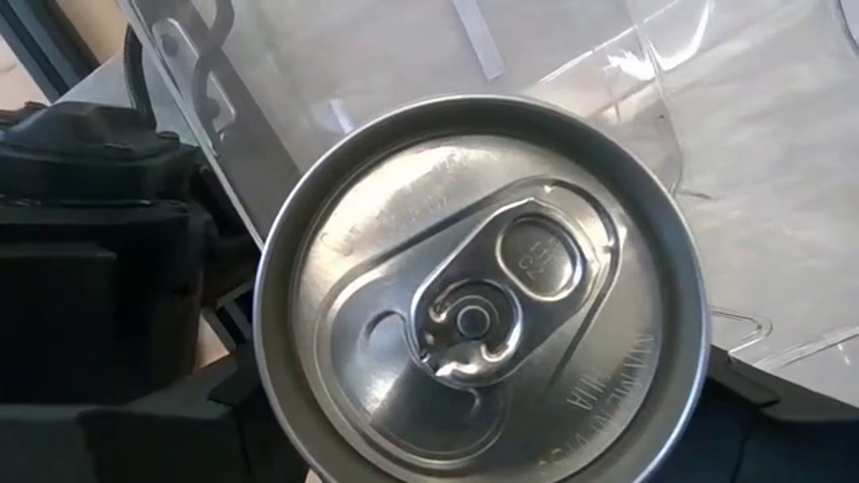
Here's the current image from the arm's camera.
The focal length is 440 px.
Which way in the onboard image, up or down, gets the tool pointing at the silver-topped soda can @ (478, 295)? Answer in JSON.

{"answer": "up"}

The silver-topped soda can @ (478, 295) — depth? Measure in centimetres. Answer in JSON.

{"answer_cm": 7.0}

